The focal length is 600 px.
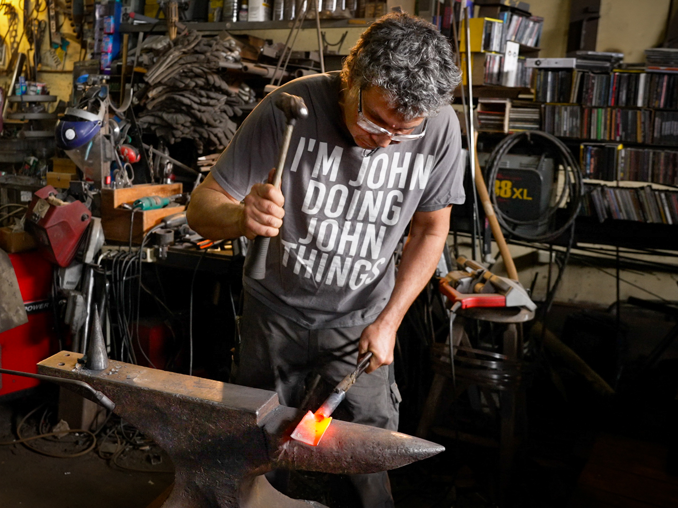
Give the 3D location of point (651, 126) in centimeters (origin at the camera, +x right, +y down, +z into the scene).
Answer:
(167, -68, 320)

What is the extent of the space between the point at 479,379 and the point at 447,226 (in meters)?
0.93

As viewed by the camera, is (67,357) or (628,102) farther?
(628,102)

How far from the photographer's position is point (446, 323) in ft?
8.81

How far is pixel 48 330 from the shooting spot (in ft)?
10.1

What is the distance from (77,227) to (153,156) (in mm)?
881

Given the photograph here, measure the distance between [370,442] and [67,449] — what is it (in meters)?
2.28

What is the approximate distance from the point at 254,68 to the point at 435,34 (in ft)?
8.10

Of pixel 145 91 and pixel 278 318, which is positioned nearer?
pixel 278 318

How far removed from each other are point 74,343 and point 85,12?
3446 mm

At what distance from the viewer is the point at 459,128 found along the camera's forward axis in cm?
158

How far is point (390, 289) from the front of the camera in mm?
1640

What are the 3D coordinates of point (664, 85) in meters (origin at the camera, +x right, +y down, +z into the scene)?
(1.70, -0.88, 3.14)

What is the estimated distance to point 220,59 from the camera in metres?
3.43

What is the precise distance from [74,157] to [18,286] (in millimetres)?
733

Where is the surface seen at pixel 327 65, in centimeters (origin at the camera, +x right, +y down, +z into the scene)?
(-8, -127, 400)

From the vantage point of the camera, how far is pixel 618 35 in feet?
13.6

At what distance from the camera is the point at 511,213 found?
3.22m

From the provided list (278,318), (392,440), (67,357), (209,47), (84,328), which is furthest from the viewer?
(209,47)

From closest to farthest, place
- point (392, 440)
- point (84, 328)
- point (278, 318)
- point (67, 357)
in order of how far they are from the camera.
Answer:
point (392, 440) → point (67, 357) → point (278, 318) → point (84, 328)

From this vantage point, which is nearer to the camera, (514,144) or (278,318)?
(278,318)

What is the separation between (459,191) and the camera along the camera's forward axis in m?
1.59

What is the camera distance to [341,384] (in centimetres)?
126
